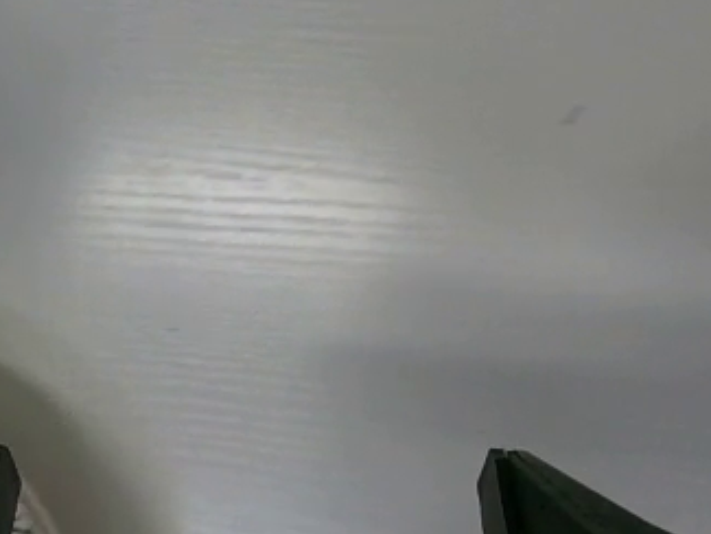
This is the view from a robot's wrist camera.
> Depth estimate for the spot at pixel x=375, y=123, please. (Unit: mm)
~265 millimeters
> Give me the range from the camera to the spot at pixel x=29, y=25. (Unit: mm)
~275 millimeters
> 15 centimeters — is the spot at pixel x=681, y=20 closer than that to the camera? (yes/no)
no
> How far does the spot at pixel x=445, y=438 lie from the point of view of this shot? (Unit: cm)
~26.8 centimeters
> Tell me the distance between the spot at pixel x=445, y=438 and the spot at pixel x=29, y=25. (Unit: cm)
~18.7 centimeters
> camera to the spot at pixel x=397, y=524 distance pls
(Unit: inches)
~10.7 inches
